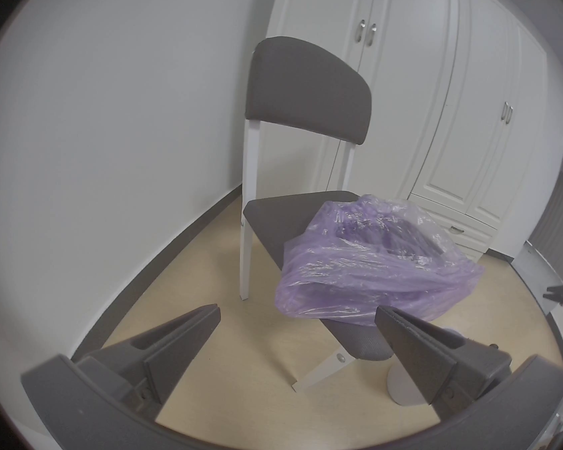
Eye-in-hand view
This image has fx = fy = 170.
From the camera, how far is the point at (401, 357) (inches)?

The depth is 2.3 in.

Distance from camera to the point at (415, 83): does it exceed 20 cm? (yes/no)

yes

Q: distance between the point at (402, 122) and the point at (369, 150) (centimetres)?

The distance is about 18.9 cm.

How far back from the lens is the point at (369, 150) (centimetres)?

Depth: 64.9 cm.

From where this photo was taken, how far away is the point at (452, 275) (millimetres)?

It's roughly 180 mm from the lens.

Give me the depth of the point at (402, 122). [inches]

The camera is 21.5 in from the point at (402, 122).

